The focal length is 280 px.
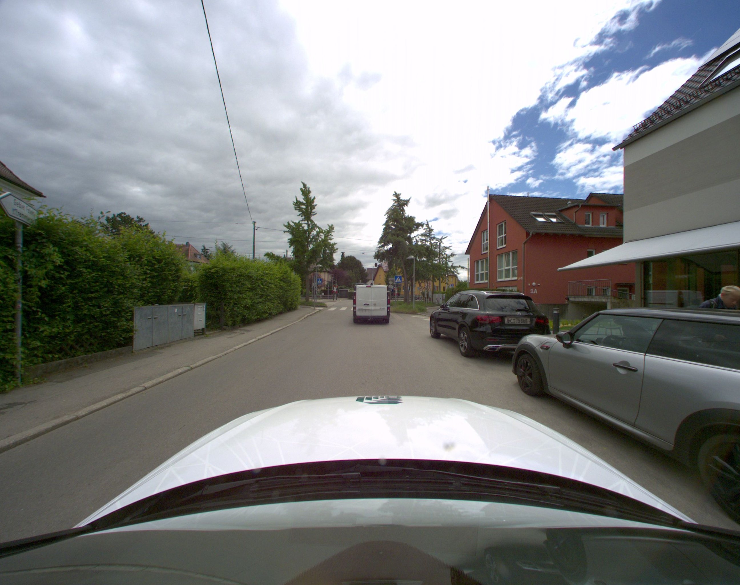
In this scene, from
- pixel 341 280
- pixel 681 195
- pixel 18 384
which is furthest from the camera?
pixel 341 280

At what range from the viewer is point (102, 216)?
6122 millimetres

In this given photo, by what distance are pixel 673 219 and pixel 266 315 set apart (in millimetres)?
16707

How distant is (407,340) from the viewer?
8809 mm

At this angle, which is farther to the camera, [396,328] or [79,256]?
[396,328]

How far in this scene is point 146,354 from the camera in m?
6.59

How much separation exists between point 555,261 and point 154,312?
2269cm

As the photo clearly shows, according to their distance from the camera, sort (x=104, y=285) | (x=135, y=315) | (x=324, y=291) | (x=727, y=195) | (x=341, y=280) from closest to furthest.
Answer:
1. (x=104, y=285)
2. (x=135, y=315)
3. (x=727, y=195)
4. (x=324, y=291)
5. (x=341, y=280)

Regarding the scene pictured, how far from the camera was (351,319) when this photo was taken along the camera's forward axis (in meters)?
15.5

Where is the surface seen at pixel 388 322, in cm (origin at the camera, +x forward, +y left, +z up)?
(1392, -65, -155)

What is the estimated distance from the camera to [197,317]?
30.5 ft

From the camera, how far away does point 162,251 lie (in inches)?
327

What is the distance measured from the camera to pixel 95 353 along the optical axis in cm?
578

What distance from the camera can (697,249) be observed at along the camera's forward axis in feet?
19.2

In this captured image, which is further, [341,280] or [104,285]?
[341,280]

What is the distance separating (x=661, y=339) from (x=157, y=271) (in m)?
11.0

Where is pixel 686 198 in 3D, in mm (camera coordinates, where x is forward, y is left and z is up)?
(8398, -9443, 2761)

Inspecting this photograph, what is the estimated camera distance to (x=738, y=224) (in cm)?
638

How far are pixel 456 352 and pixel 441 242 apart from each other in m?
34.9

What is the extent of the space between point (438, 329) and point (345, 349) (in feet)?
11.2

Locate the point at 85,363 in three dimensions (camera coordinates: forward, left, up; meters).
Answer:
(5.54, 5.80, -1.44)

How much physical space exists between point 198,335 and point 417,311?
45.5 ft

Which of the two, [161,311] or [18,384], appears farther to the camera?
[161,311]
